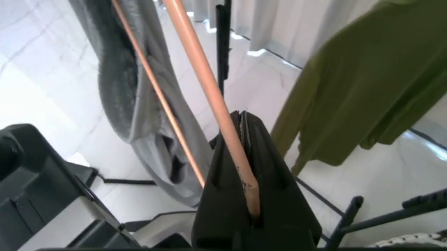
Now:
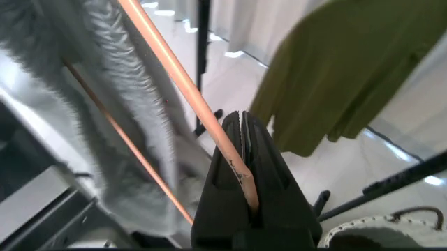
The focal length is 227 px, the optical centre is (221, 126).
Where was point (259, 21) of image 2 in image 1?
[282, 17]
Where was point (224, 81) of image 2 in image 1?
[247, 81]
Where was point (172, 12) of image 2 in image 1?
[192, 14]
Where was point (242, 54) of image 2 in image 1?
[264, 51]
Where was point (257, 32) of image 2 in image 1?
[280, 29]
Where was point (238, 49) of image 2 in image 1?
[260, 47]
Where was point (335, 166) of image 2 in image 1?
[368, 170]
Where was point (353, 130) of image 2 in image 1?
[390, 136]
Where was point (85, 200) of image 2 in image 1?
[111, 229]
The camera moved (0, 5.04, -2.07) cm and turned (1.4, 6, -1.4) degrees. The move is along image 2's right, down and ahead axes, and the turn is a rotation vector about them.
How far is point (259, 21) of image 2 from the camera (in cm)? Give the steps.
Same point in image 1: (282, 17)
Lens distortion: small
Without the rotation = (282, 17) rotated by (-1.4, -6, 1.4) degrees = (259, 27)
Shift in y = 27 − 21 = 6 px, too small to triangulate
Depth ≈ 144.1 cm
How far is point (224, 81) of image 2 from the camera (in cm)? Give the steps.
Same point in image 1: (247, 81)
Lens distortion: small
Without the rotation = (247, 81) rotated by (-1.4, -6, 1.4) degrees = (224, 87)
Shift in y = 87 − 81 = 6 px, too small to triangulate
Depth ≈ 152.1 cm
